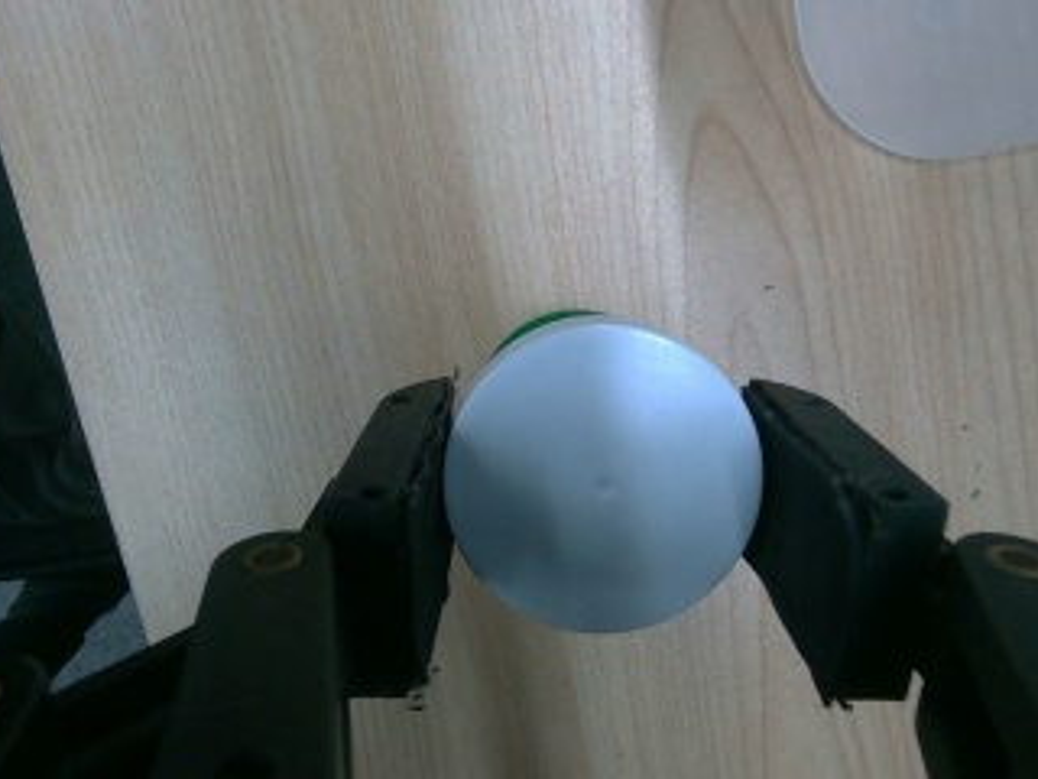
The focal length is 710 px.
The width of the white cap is 39mm.
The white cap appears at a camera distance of 84mm.
